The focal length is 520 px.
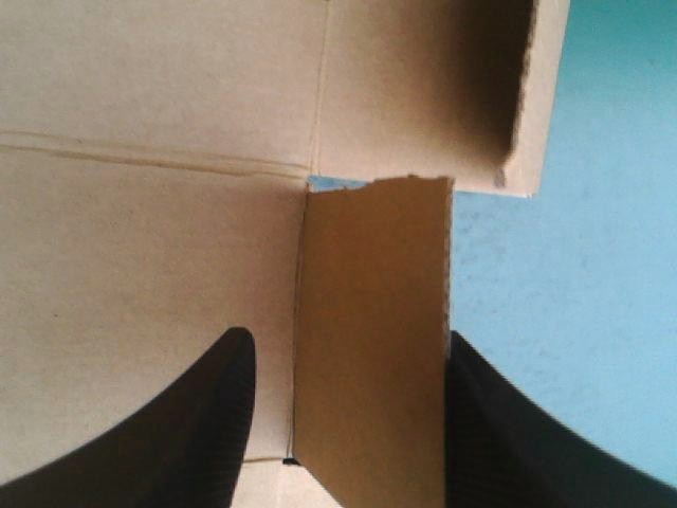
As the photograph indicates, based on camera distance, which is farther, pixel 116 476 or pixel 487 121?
pixel 487 121

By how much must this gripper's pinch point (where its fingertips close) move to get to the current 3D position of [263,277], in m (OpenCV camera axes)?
(-0.025, -0.016, 0.049)

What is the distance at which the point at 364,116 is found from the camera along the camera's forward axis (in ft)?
0.60

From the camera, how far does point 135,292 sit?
15.6 cm

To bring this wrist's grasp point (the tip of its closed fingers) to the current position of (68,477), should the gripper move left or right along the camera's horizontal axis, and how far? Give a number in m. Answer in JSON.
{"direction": "left", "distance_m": 0.034}

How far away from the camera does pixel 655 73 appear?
0.773 ft

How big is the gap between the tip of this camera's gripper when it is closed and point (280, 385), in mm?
64

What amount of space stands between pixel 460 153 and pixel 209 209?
0.10m

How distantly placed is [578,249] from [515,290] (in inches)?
1.45

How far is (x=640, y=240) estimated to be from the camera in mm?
249

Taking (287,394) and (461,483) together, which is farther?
(287,394)

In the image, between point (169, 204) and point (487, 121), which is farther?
point (487, 121)

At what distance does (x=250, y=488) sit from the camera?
0.19 meters

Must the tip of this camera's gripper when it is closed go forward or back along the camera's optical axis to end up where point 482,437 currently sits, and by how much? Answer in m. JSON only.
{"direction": "back", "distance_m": 0.038}

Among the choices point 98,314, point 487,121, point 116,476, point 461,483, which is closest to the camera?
point 116,476

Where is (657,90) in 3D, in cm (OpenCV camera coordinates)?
(14.4, -6.3, 23.7)

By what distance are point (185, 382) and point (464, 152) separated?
0.473 ft

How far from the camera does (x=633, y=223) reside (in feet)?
0.81

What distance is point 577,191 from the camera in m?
0.23

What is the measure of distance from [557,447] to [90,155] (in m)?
0.13

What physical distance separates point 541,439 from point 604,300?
0.641 ft

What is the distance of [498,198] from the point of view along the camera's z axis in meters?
0.22

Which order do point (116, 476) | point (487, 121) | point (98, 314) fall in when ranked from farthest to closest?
point (487, 121), point (98, 314), point (116, 476)

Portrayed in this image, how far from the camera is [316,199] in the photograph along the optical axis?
0.540ft

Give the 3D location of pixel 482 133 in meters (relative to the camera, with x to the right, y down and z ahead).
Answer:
(0.057, -0.037, 0.204)

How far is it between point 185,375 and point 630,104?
0.735 ft

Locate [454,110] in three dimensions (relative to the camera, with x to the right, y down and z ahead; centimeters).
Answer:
(4.4, -4.5, 19.7)
